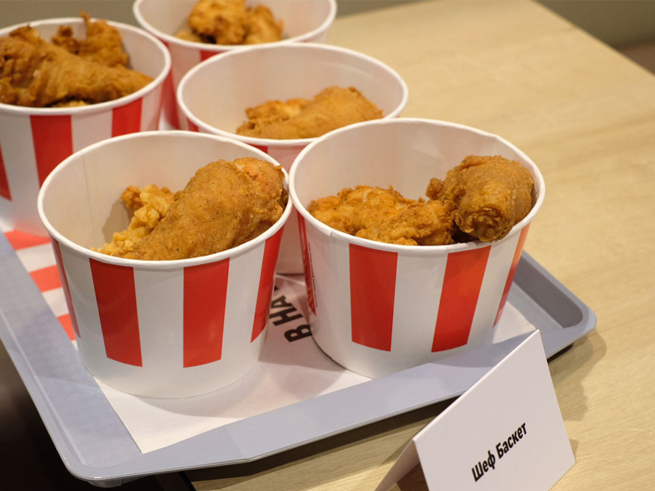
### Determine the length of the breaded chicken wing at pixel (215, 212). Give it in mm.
It comes to about 101 millimetres.

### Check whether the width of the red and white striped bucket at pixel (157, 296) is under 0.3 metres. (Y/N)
Y

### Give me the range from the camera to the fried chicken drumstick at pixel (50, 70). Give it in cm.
I'd estimate 79.1 centimetres.

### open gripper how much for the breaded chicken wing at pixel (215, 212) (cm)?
4.5 centimetres wide.

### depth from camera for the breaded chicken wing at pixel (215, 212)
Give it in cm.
Roughly 65.9 centimetres from the viewpoint.

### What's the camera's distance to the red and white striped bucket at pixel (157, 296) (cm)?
Approximately 63.8 centimetres.

